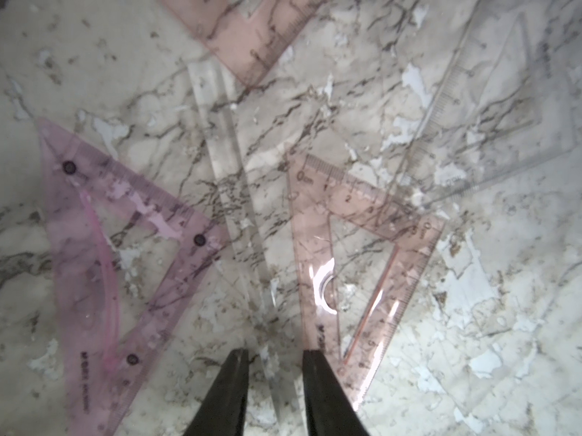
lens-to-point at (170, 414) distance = 4 inches
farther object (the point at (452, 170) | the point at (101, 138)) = The point at (452, 170)
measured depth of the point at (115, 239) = 3 inches
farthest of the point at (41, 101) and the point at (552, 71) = The point at (552, 71)
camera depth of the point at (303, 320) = 4 inches
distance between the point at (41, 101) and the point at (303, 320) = 5 inches
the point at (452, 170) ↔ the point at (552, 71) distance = 2 inches
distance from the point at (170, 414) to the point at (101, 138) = 4 inches
